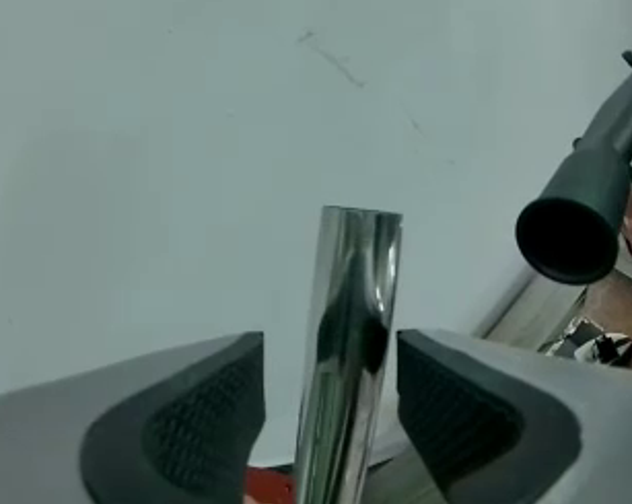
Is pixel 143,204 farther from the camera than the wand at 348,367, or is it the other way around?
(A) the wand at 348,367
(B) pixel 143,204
B
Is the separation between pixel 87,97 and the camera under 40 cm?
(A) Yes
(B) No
A
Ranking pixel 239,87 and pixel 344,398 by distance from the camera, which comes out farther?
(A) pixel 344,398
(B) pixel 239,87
B
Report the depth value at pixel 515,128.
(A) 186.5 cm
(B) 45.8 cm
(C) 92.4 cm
B
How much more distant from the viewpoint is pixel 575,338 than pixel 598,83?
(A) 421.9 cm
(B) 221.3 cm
B
